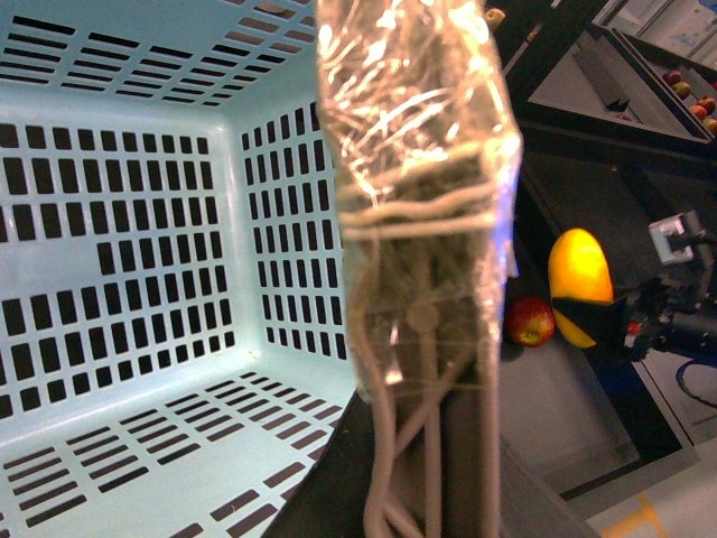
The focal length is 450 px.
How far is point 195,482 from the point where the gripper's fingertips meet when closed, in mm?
190

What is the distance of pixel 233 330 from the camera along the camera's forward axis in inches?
14.03

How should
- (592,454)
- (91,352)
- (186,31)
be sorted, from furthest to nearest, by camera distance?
(592,454), (91,352), (186,31)

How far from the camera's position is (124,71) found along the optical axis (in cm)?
25.3

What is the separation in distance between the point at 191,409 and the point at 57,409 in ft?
0.259

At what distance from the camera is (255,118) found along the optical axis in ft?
1.065

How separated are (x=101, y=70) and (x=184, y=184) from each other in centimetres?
9.5

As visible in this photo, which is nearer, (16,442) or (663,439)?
(16,442)

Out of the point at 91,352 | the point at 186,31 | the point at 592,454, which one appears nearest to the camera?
the point at 186,31

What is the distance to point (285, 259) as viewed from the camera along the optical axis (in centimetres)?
33.2

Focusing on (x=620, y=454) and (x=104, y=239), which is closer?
(x=104, y=239)

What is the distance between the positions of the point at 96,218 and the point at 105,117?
0.065 m

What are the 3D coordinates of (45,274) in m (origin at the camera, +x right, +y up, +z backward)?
(-0.195, 0.001, -0.277)

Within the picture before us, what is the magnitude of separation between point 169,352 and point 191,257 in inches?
2.81

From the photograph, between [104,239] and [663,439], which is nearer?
[104,239]

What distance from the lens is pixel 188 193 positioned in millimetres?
330

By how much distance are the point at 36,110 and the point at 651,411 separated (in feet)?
2.768

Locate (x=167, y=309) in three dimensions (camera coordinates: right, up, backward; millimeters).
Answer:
(-139, -25, -324)

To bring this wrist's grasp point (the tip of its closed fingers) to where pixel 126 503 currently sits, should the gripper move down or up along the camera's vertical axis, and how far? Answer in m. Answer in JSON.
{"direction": "down", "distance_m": 0.096}

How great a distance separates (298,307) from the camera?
33.5 centimetres

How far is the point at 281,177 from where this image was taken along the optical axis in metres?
0.321

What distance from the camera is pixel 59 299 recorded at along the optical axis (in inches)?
11.22

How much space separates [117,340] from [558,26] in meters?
0.963

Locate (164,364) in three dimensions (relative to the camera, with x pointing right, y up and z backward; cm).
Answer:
(-13.8, -6.4, -31.8)

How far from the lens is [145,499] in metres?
0.225

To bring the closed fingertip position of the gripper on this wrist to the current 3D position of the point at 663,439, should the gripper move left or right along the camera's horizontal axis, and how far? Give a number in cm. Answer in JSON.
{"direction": "right", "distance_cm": 46.2}

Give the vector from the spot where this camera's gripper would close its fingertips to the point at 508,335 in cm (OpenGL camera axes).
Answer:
(23.4, -8.0, -62.7)
